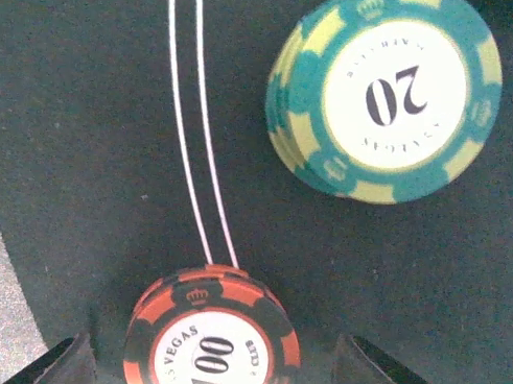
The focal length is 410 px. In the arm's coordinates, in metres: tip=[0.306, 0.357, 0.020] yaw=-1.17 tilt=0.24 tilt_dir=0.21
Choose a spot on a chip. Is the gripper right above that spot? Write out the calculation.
Chip: at (212, 357)
Where the gripper would land: (214, 357)
Offset right in the image ≈ 0.000 m
Offset up in the image ≈ 0.002 m
Image right, in the arm's axes = (cos(yaw), sin(yaw)) = (cos(-1.17), sin(-1.17)) = (0.390, -0.921)
Image up, in the arm's axes = (-sin(yaw), cos(yaw)) = (0.921, 0.390)
Move = offset right × image right + offset up × image up = 0.000 × (0.390, -0.921) + 0.002 × (0.921, 0.390) = (0.002, 0.001) m
Target = tip + move = (0.306, 0.357) + (0.002, 0.001) = (0.308, 0.358) m
Length of the move = √(0.002² + 0.001²) = 0.002 m
Lined up (within 0.02 m)? 0.002 < 0.02, so yes
